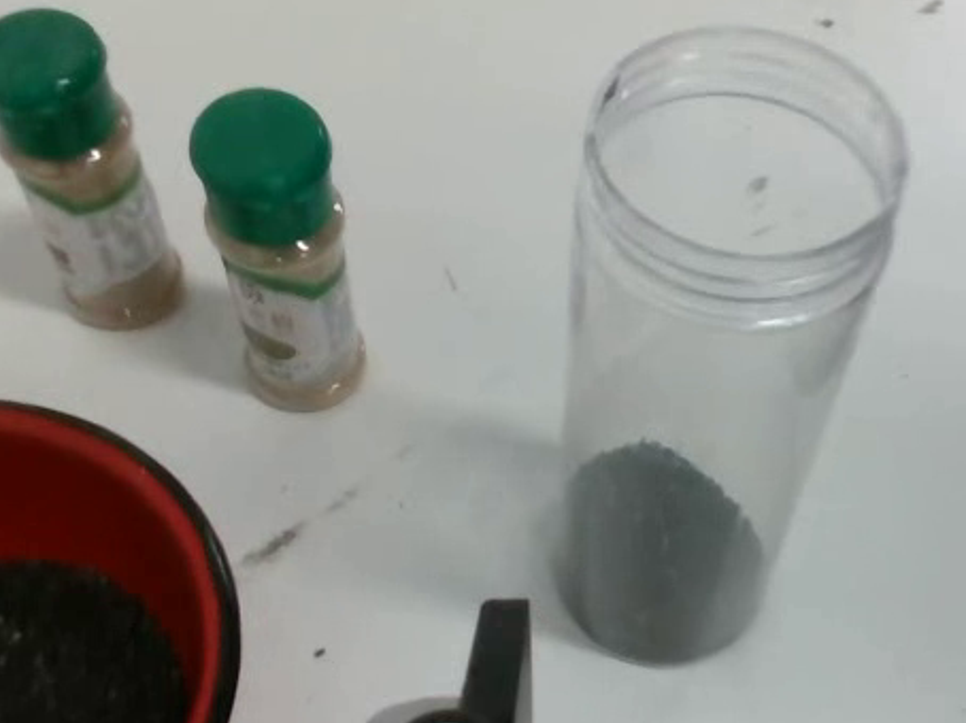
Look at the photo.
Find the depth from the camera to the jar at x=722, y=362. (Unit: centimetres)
Approximately 26.1 centimetres.
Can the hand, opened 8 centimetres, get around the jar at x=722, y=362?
yes
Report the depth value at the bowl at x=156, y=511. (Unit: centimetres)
Somewhere near 33.1 centimetres.
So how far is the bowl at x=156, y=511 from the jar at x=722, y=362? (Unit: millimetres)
Best guess: 158 millimetres.
